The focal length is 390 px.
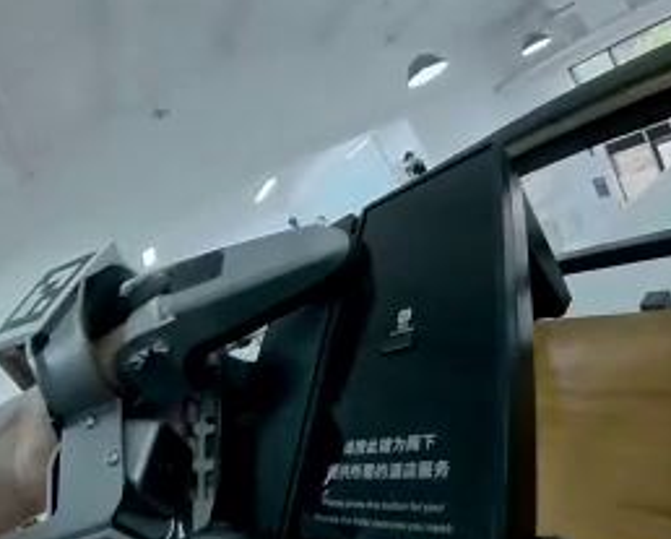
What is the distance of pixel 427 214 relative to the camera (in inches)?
5.67

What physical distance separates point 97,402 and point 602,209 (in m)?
6.983

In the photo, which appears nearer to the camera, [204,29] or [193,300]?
[193,300]

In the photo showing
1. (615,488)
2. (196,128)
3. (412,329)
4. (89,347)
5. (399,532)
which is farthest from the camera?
(196,128)

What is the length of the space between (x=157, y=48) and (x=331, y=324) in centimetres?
515.1

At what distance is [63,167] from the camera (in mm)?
4294

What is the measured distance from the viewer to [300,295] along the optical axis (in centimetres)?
16.4

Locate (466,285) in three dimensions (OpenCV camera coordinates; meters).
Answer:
(0.040, 0.004, 0.118)

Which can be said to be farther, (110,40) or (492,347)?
(110,40)

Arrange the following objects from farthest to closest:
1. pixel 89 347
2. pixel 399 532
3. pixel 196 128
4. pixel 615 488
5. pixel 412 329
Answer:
pixel 196 128 > pixel 615 488 > pixel 89 347 > pixel 412 329 > pixel 399 532

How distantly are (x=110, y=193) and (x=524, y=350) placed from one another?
18.350ft

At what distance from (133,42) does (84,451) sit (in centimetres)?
510.6

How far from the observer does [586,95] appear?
0.474 metres

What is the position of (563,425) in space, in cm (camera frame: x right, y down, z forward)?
(26.5, 17.6, 38.3)

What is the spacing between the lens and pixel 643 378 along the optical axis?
366mm

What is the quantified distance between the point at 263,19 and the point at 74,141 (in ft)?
8.336

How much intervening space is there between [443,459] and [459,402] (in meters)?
0.016

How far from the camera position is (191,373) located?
165mm

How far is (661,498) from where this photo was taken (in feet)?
0.734

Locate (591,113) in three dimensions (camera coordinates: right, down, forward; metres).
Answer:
(0.343, -0.235, 0.477)

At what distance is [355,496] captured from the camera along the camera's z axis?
0.102m

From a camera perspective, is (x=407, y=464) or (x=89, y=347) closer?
(x=407, y=464)

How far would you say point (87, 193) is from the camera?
4619 mm
